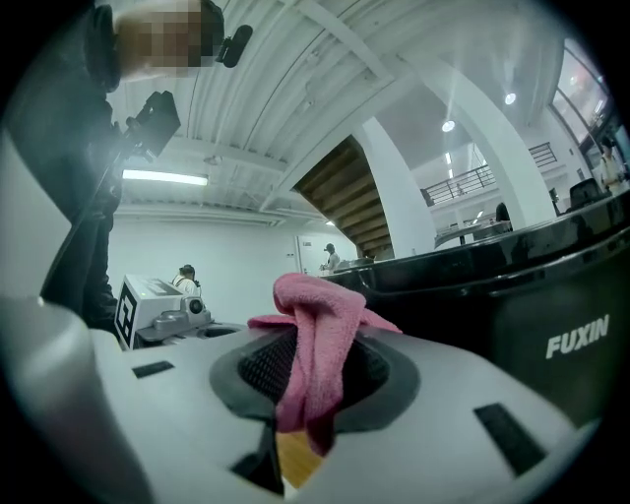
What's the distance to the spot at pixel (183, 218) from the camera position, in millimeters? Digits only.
2291

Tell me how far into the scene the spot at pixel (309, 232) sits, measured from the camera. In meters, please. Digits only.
4.289

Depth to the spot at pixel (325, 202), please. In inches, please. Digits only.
107.5

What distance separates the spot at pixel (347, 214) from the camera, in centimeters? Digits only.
274.3

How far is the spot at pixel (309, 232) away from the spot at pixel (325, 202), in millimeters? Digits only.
1642

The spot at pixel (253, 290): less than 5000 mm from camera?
Yes

